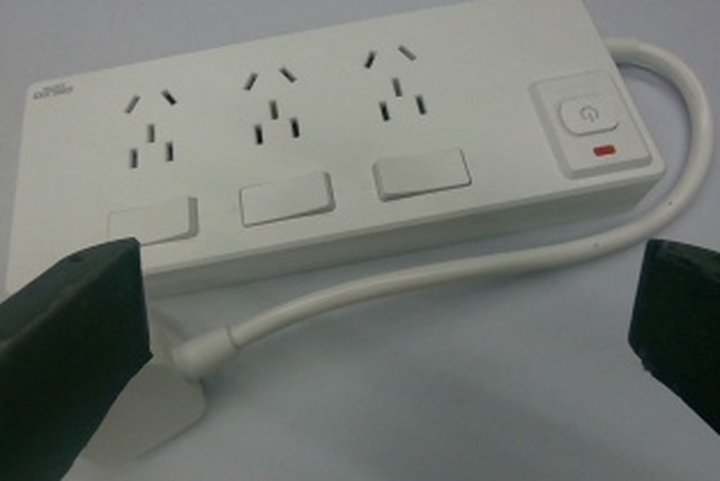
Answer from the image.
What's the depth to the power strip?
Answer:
approx. 16.8 centimeters
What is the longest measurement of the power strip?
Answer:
approx. 20.8 centimeters
